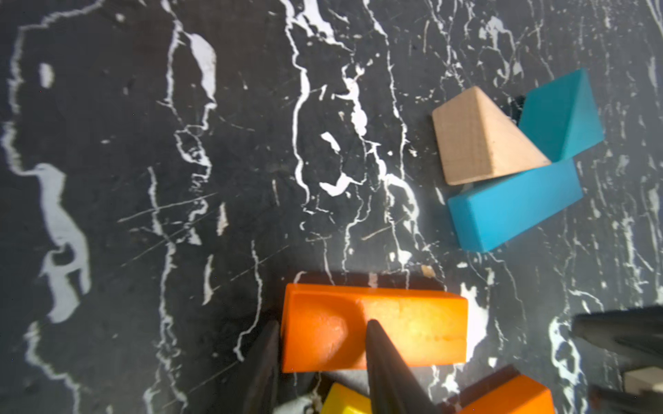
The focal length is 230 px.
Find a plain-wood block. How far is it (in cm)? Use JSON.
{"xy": [484, 147], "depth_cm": 10.8}
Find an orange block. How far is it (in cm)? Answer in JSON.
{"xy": [328, 314], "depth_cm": 8.9}
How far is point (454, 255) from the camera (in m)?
0.13
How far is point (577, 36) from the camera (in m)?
0.18
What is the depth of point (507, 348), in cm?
13.9
